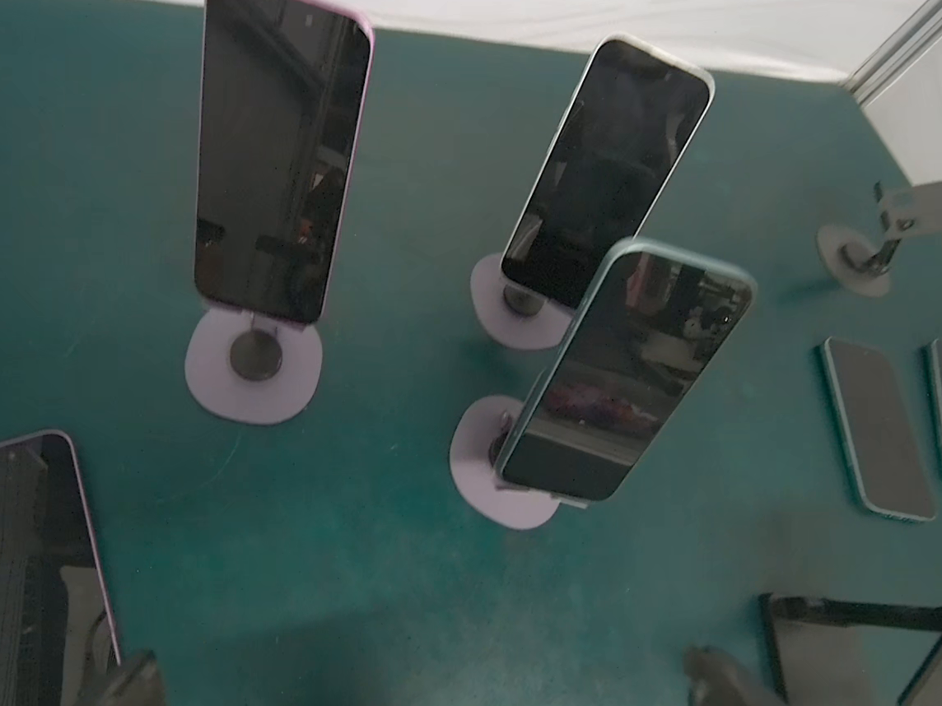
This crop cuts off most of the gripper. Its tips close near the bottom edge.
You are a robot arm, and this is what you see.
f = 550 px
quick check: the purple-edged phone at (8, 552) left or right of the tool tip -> left
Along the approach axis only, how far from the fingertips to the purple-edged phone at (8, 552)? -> 0.144 m
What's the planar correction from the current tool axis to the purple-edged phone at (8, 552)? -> 0.206 m left, 0.110 m down
